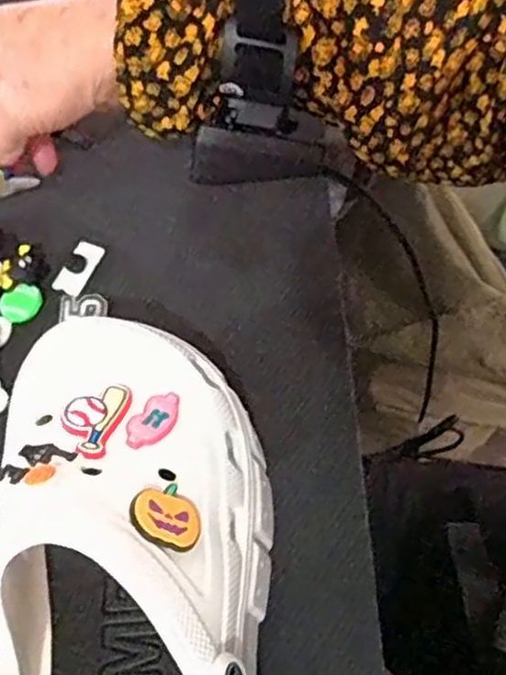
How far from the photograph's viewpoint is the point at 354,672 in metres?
0.301

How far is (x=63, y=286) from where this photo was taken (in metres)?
0.405

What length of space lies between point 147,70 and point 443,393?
80.1 centimetres

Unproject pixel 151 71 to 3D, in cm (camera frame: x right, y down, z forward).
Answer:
(-4.6, -12.1, 33.9)

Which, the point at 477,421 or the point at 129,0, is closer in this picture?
the point at 129,0

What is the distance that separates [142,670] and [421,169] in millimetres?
283

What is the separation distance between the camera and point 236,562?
263 millimetres

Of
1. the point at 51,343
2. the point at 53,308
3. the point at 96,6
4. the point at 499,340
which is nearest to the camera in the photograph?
the point at 51,343

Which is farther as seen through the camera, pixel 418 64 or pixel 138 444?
pixel 418 64

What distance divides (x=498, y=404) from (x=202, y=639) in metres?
0.907

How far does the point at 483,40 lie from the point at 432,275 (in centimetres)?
64.6

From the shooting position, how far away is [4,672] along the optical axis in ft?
0.738

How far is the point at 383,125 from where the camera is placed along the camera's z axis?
35.1 centimetres

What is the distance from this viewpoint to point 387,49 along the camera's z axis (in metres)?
0.330

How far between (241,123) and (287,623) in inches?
9.95

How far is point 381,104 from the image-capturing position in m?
0.344

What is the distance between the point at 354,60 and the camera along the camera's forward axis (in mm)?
333

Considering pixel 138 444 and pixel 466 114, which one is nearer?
pixel 138 444

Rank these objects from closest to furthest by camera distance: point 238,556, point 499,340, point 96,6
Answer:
1. point 238,556
2. point 96,6
3. point 499,340

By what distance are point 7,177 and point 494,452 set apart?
103.0 centimetres

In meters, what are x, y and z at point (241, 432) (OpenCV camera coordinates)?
(-0.004, 0.042, 0.301)

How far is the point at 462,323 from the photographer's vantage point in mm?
972

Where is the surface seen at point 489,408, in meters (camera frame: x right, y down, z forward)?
(0.369, 0.112, 1.048)
